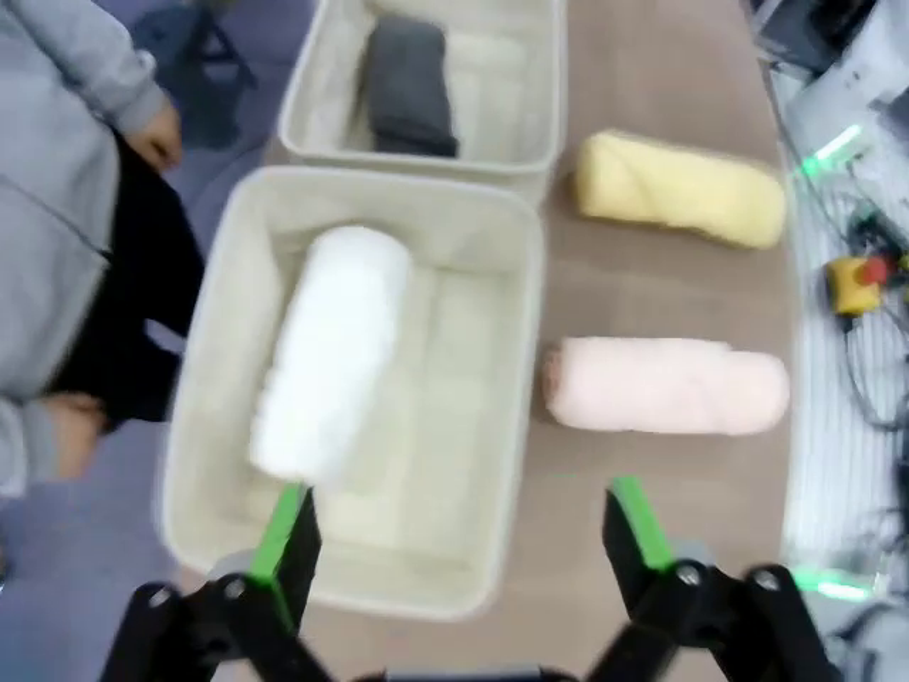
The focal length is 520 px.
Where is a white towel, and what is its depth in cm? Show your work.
Location: (330, 355)
Edge pixels: (279, 338), (387, 374)
Span in the image = √((387 - 279)² + (374 - 338)²) = 114 px
Real span ≈ 8.9 cm
Distance = focal length · real span / span in the image = 520 · 8.9 / 114 = 40.6 cm
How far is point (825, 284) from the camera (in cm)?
64.7
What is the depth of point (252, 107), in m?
1.247
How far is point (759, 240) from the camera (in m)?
0.450
